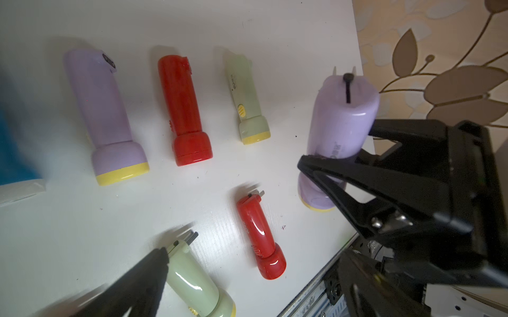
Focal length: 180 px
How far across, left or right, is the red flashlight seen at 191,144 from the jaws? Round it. Left 7 cm
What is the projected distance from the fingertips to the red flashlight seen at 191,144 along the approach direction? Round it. 13 cm
